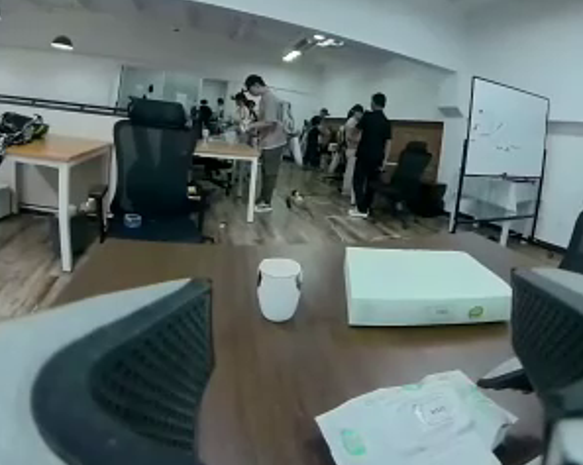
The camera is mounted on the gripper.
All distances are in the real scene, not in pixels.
**Question:** How far is the spot at pixel (x=405, y=87) from the spot at pixel (x=244, y=263)? Say it as you would aloud.
**Answer:** four hundred seventy-four centimetres

**Question:** closer to camera: the spot at pixel (x=405, y=87) or the spot at pixel (x=470, y=118)?
**Answer:** the spot at pixel (x=470, y=118)

**Question:** What's the range from the camera to the spot at pixel (x=320, y=214)? Say it as you would aloud.
**Answer:** three hundred sixty-two centimetres

**Question:** Camera-to-spot at pixel (x=171, y=197) range? Say it as you would aloud.
**Answer:** one hundred eighty-six centimetres

**Question:** What's the distance to the spot at pixel (x=385, y=50) from the camera position? Say it as you would aloud.
**Answer:** two hundred eighty-one centimetres

**Question:** Measure how far the spot at pixel (x=320, y=214) and the spot at pixel (x=171, y=197) are from each other. Say it as you would aloud.
**Answer:** two hundred eight centimetres

**Question:** depth from camera for the spot at pixel (x=244, y=263)
Say it as you would aloud.
**Answer:** seventy-six centimetres

